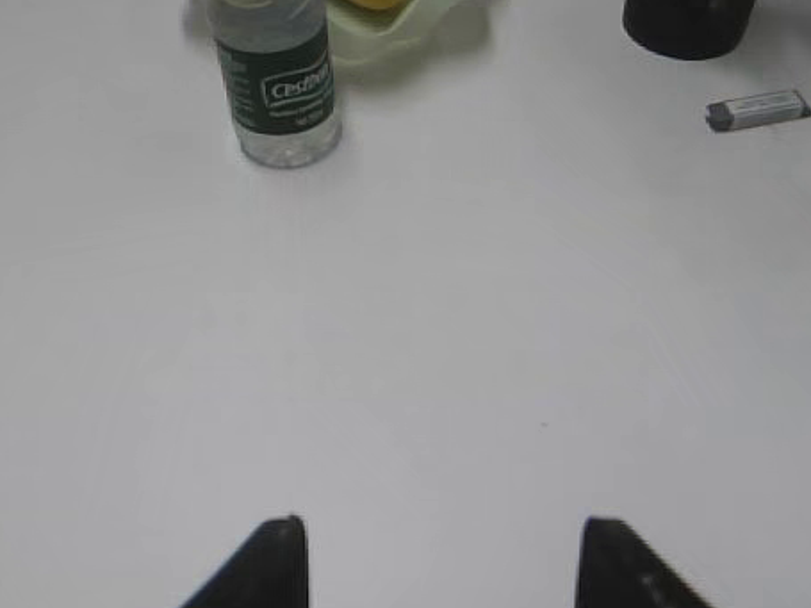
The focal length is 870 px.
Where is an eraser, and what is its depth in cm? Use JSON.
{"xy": [756, 113], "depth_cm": 50.6}
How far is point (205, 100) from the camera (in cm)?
52.6
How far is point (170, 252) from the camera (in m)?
0.455
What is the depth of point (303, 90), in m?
0.455
